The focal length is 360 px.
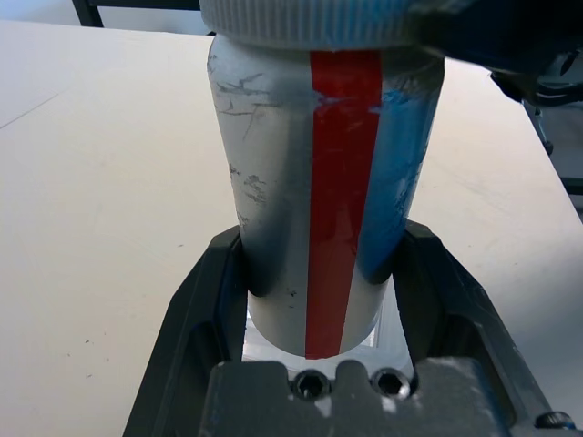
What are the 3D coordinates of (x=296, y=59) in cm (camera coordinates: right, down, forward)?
(0.1, -2.8, 6.1)

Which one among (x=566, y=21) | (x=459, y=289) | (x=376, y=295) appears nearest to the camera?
(x=566, y=21)

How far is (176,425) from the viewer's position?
0.207 feet

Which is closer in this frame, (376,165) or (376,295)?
(376,165)

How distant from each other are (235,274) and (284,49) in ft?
0.195

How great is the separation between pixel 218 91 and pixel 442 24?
0.042 metres

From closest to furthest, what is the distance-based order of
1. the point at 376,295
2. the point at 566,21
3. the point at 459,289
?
the point at 566,21 → the point at 459,289 → the point at 376,295

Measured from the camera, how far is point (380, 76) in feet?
0.204

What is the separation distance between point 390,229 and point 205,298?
4.9 centimetres

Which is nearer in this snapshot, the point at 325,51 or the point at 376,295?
the point at 325,51

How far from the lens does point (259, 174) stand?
7.8 cm

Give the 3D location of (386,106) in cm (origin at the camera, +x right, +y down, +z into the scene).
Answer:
(1.7, -2.1, 6.5)

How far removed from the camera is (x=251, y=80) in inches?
2.53

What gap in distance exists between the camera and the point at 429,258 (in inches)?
3.58

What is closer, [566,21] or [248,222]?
[566,21]

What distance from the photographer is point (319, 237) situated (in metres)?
0.086

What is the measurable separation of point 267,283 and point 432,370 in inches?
2.16

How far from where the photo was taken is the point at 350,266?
9.5cm

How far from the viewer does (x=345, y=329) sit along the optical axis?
11.4cm

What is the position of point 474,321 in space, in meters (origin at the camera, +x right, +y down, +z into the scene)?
(0.037, 0.021, 0.073)

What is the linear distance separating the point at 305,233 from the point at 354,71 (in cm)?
3.8

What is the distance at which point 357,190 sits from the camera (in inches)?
3.03
